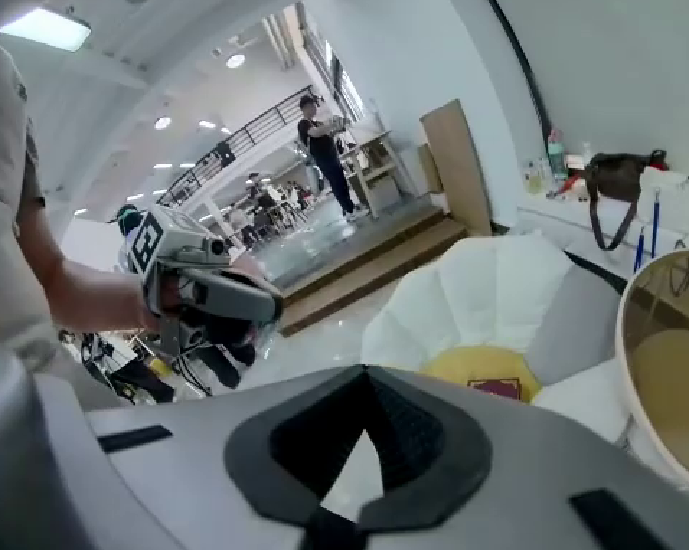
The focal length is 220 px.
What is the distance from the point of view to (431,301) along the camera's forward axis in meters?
0.804

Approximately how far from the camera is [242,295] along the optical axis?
0.656 feet

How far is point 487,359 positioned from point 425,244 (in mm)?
1294

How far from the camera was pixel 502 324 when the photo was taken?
61.4 centimetres

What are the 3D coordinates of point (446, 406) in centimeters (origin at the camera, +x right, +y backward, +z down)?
(3.3, -6.3, 4.6)

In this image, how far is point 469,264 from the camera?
2.331ft

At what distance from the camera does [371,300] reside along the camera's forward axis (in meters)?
1.833

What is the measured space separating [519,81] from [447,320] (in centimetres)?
129.5

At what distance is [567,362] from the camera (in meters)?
0.366

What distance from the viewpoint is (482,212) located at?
4.648 feet

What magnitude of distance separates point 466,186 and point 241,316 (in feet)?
6.030

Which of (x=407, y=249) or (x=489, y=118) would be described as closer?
(x=489, y=118)

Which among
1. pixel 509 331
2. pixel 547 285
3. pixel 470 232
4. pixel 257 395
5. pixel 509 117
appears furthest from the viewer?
pixel 470 232

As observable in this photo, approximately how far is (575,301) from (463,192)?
1476 mm

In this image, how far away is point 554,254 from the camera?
1.539 feet

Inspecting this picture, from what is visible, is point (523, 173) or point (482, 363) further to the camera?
point (523, 173)

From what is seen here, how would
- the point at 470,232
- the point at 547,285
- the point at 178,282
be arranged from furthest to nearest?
the point at 470,232 → the point at 547,285 → the point at 178,282

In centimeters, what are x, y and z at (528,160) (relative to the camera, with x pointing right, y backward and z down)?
(99.6, -85.5, -63.2)

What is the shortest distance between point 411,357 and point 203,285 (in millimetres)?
741

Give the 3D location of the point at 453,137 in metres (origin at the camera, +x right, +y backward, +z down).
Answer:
(0.814, -1.361, -1.063)

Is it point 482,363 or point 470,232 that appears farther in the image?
point 470,232

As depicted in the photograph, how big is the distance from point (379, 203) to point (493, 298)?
234.5cm

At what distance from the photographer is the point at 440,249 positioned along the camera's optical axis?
169.9 centimetres
